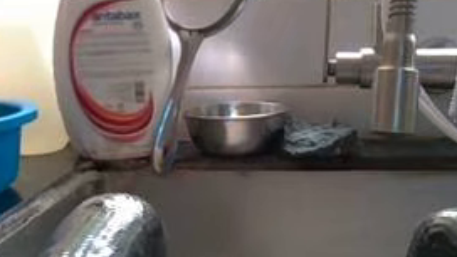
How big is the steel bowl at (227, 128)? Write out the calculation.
Real size ≈ 7.7 cm
Edge pixels: (189, 128), (283, 128)
Size in pixels = 283 − 189 = 94 px
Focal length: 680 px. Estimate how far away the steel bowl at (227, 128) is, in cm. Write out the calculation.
Depth = focal length × real size / size in pixels = 680 × 7.7 / 94 = 55.7 cm
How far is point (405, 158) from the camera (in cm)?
52.8
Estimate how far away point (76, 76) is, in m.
0.545
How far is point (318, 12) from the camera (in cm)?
56.5
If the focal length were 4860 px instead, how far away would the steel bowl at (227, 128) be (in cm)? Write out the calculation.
Depth = focal length × real size / size in pixels = 4860 × 7.7 / 94 = 398.1 cm
